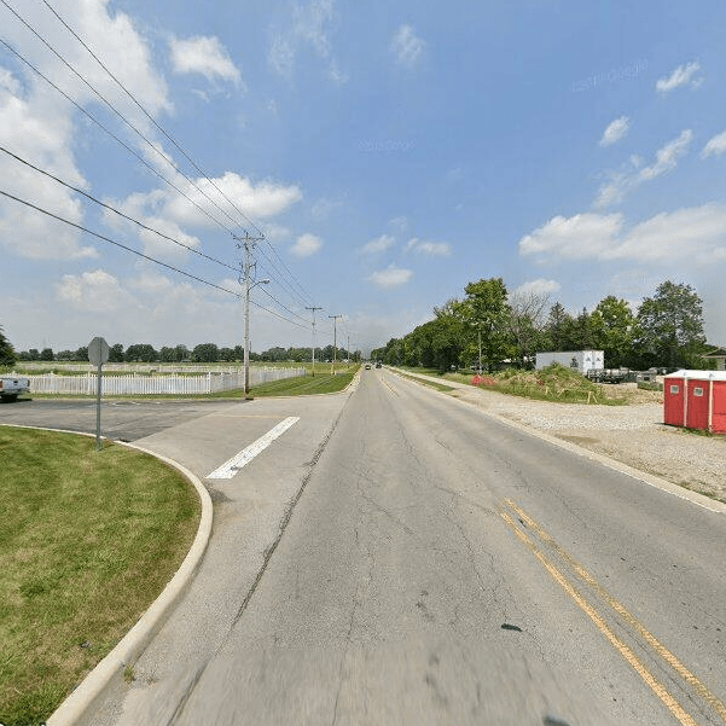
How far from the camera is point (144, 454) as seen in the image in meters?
9.76

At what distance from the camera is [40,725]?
257cm

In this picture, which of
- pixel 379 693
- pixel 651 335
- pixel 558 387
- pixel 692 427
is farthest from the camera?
pixel 651 335

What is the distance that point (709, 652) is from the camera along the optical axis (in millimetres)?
3314

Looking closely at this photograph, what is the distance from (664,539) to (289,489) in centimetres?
607

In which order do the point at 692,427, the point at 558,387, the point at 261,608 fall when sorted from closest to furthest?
the point at 261,608
the point at 692,427
the point at 558,387

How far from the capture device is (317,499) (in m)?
7.09

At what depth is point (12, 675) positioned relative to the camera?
2.93 metres

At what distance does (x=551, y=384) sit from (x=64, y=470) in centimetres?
2946

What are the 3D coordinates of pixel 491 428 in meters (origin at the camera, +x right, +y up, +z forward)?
(4.86, -2.50, 14.82)

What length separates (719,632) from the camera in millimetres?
3575

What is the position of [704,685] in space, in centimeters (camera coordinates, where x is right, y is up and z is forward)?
(262, -248, 298)

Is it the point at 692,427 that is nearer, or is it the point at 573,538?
the point at 573,538

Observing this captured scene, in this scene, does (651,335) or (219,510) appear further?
(651,335)

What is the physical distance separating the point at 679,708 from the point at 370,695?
2201 mm

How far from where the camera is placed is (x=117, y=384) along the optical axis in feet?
91.0

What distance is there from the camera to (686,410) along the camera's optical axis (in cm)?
1397

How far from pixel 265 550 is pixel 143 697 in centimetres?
230

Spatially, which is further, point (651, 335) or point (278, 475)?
point (651, 335)

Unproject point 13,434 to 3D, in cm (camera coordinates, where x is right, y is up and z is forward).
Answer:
(-1067, -220, 1215)

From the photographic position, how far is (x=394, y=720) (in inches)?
105

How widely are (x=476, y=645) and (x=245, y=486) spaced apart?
5.50 metres

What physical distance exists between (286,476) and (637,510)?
6565 millimetres
